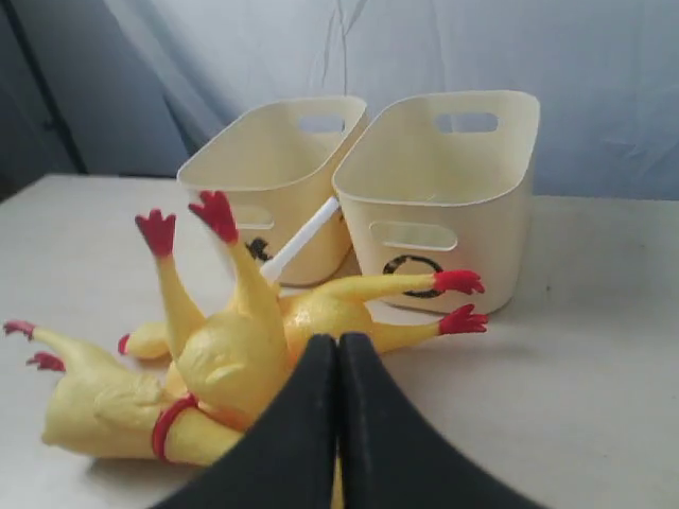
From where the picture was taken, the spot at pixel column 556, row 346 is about 474 mm away.
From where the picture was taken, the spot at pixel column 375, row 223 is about 477 mm away.
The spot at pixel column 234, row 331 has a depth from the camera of 384 mm.
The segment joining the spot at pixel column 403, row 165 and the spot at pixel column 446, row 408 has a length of 315 mm.
